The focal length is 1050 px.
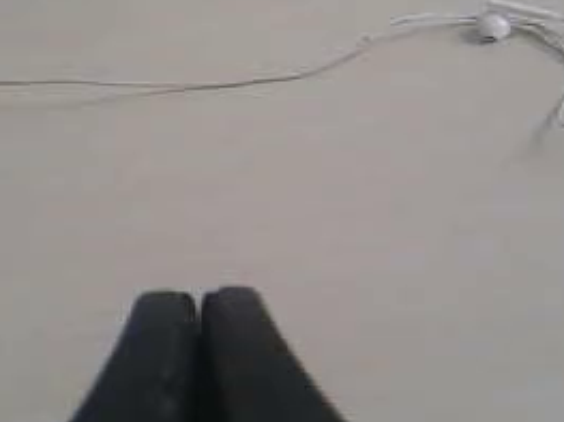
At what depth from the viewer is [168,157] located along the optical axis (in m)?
0.49

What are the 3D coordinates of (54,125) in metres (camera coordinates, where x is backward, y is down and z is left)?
(-0.532, -0.043, 0.116)

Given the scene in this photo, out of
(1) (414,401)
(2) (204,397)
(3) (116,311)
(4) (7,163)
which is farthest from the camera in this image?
(4) (7,163)

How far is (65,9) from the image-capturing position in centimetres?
63.1

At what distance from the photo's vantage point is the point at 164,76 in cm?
54.6

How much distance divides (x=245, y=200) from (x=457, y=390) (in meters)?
0.14

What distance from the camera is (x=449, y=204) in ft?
1.38

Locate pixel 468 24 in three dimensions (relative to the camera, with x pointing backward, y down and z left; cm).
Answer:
(-51.9, -9.1, -9.1)

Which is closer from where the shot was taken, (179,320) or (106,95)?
(179,320)

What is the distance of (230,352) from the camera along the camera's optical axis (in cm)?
10.2

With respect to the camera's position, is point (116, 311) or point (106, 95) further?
point (106, 95)

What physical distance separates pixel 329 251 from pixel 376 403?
2.99 inches

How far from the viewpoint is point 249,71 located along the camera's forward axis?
0.53 m

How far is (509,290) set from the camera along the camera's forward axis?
382 millimetres

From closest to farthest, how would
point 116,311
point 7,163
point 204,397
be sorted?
point 204,397
point 116,311
point 7,163

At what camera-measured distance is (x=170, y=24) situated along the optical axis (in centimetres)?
58.8

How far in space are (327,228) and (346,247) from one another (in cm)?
1.5

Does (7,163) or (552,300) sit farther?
(7,163)

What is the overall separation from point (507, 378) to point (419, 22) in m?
0.23

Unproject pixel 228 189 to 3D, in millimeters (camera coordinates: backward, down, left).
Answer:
(-460, -9, 23)

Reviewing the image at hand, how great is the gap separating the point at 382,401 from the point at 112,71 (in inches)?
10.80

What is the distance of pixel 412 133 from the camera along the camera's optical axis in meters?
0.46

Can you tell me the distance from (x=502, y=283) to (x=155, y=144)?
0.611 feet
